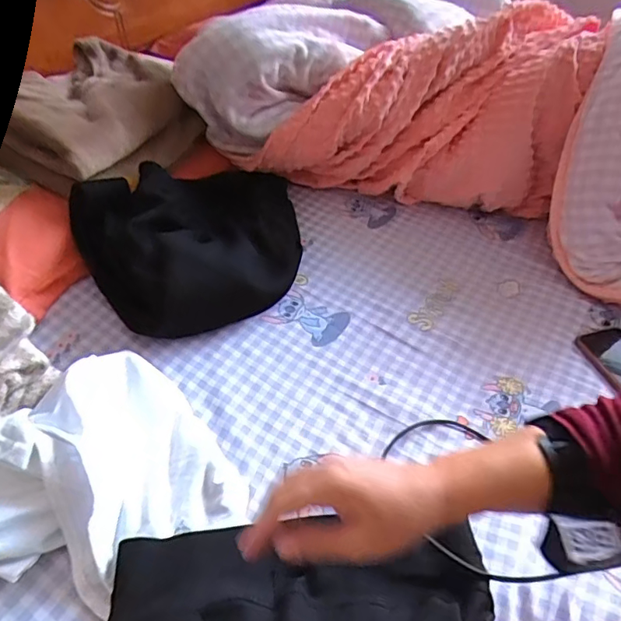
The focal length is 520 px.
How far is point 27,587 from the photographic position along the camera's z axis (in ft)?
1.551

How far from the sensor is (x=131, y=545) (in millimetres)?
478

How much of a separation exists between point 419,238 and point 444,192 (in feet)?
0.392

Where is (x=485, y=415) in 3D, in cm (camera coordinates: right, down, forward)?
(22.3, 13.4, 65.7)

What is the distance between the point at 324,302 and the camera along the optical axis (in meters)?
0.787

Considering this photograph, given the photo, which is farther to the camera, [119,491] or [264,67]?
[264,67]

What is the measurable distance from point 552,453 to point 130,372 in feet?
1.517

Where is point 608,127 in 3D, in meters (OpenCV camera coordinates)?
(0.459, -0.282, 0.796)

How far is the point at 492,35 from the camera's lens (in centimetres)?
92.9

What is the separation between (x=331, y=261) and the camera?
857 millimetres

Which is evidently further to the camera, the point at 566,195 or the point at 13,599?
the point at 566,195

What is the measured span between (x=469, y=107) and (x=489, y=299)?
0.369 metres

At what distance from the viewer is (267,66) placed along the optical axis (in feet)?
2.813

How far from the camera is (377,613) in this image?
1.483 ft

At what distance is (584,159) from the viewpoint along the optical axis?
80.3 cm

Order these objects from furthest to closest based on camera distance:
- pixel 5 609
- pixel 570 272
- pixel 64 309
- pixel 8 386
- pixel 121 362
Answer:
pixel 570 272
pixel 64 309
pixel 121 362
pixel 8 386
pixel 5 609

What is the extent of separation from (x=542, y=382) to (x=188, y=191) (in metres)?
0.598

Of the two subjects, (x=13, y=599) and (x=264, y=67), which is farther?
(x=264, y=67)

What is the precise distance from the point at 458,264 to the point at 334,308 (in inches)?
9.79

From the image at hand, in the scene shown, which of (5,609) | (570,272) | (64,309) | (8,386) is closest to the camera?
(5,609)

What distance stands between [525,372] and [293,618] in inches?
18.11

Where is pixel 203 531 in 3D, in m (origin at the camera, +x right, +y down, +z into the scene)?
(-0.104, 0.214, 0.501)

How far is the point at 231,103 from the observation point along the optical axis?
0.875 meters
